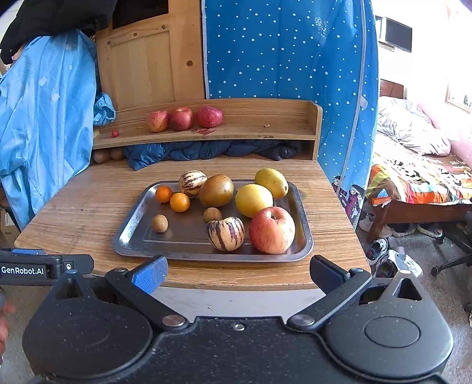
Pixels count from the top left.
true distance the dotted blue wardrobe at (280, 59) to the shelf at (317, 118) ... 194 millimetres
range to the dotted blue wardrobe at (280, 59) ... 486 millimetres
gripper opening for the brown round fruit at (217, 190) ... 64 millimetres
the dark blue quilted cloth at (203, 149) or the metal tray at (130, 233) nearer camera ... The metal tray
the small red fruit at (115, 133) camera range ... 563 millimetres
